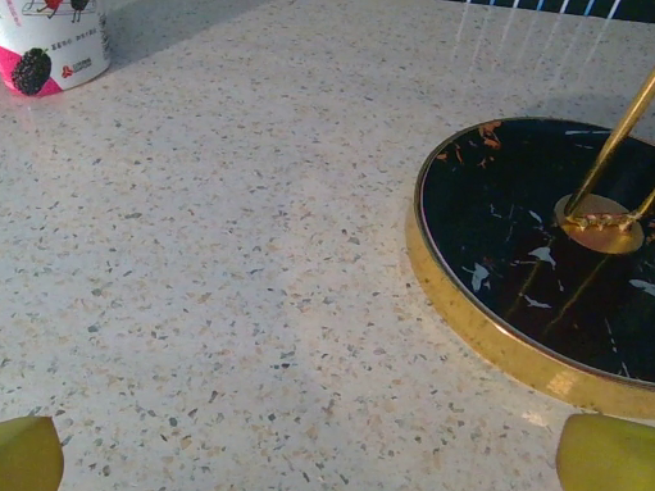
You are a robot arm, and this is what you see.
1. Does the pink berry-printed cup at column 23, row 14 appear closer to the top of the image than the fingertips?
Yes.
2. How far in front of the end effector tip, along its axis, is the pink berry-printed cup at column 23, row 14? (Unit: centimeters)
Approximately 21.2 centimetres.
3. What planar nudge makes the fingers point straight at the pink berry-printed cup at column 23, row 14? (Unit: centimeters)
Left by 14.3 centimetres and up by 7.1 centimetres.
